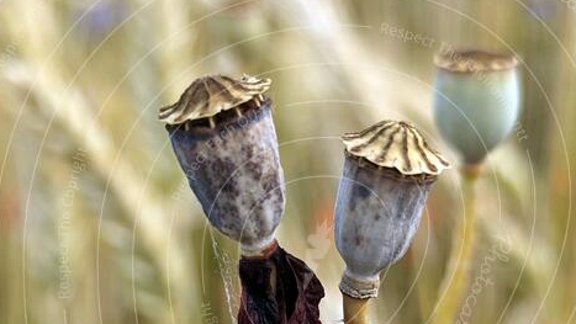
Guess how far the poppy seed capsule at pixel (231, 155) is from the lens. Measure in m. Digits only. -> 0.134
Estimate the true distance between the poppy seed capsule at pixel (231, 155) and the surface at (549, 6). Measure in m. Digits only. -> 0.089
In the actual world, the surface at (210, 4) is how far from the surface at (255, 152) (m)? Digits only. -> 0.070
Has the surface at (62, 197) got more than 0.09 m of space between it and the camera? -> Yes
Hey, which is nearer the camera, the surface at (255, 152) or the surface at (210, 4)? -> surface at (255, 152)
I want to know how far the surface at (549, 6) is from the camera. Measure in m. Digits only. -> 0.208
